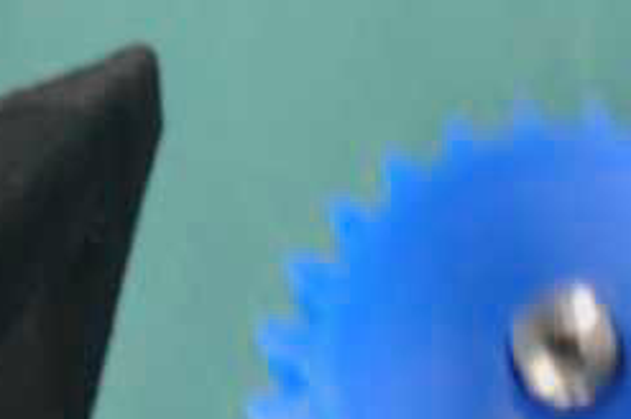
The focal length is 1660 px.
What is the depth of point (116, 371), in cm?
23.9
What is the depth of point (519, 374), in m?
0.186
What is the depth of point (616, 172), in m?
0.200
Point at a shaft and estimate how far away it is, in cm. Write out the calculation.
Pixel: (568, 343)
Endpoints: (535, 303), (598, 402)
Span in pixels = √((598 - 535)² + (402 - 303)²) = 117 px
Physical span ≈ 1.3 cm
Depth = focal length × physical span / span in pixels = 1660 × 1.3 / 117 = 18.4 cm
